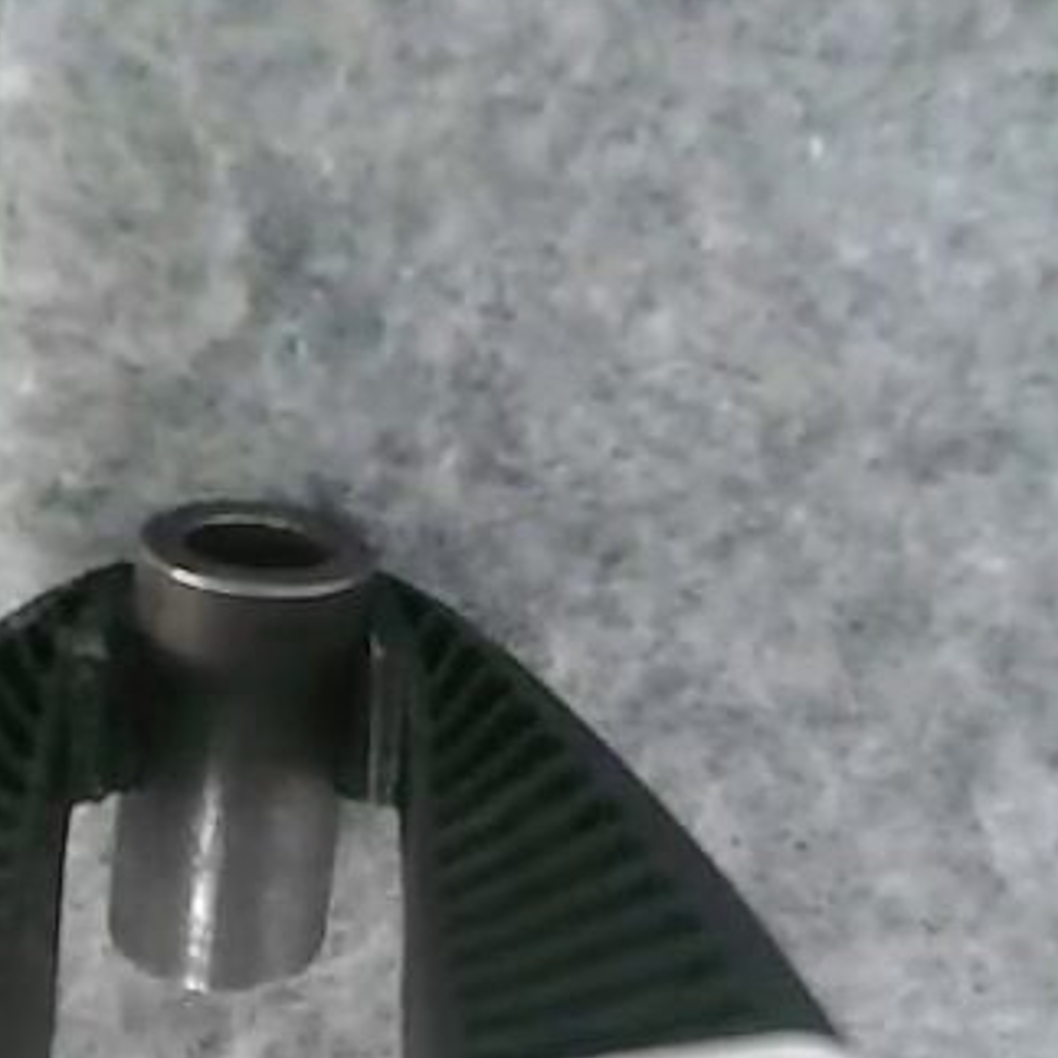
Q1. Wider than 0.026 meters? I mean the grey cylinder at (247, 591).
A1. No.

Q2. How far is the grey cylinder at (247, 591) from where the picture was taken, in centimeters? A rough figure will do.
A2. 11 centimeters.

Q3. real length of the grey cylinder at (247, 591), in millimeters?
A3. 37 millimeters.

